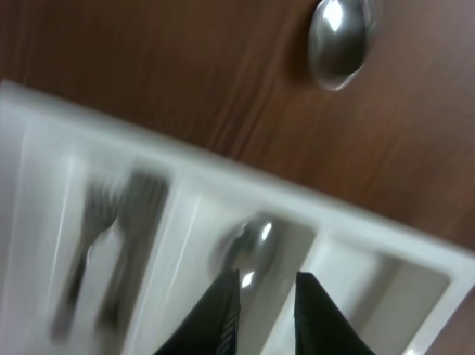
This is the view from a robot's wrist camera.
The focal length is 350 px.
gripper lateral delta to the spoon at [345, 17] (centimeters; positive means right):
5.4
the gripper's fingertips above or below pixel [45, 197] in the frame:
below
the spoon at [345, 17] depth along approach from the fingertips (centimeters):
18.5
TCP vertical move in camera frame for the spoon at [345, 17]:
up
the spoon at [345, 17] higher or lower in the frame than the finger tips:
higher
